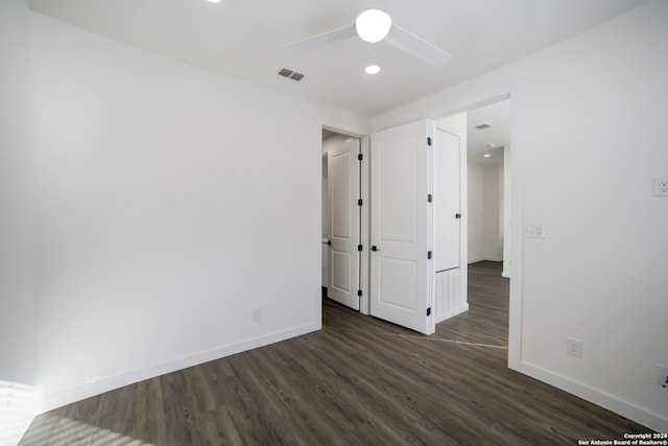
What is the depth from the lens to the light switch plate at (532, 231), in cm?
224.2
